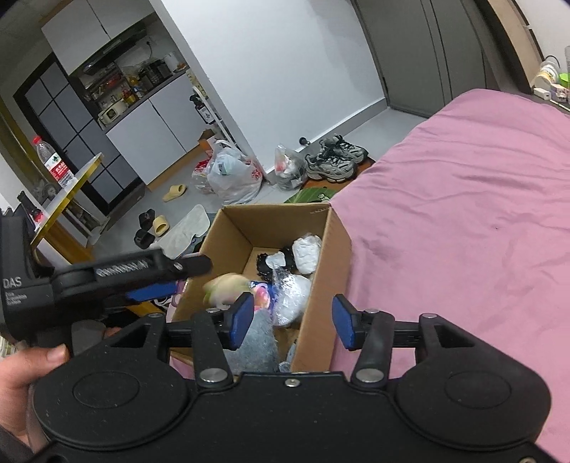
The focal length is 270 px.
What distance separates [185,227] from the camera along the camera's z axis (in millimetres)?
1471

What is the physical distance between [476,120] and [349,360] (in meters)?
0.470

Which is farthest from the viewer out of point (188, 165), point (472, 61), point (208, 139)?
point (188, 165)

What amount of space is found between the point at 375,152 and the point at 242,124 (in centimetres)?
66.7

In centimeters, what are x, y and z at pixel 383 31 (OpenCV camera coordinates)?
(49.3, -109.4, 105.2)

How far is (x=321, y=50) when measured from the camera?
1132 millimetres

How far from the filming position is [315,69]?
1.181m

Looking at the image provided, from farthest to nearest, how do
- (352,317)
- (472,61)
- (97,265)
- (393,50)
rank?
(393,50)
(472,61)
(97,265)
(352,317)

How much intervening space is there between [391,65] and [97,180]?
113.97 inches

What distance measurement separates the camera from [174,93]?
1876 millimetres

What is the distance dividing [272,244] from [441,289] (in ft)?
0.773

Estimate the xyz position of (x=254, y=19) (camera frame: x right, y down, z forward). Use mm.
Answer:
(-171, -990, 910)

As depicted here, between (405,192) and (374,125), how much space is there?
1.241m

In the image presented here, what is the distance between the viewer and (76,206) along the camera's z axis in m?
2.135

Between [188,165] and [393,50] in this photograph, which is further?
[188,165]

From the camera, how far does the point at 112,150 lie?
221.7 cm

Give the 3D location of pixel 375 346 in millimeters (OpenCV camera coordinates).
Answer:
(25, 33, 71)

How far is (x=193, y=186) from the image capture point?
5.959 feet

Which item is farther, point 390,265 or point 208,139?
point 208,139

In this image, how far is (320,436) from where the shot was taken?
0.039 metres

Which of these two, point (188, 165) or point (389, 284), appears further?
point (188, 165)

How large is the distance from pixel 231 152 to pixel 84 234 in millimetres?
2126

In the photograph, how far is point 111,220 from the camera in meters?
2.349
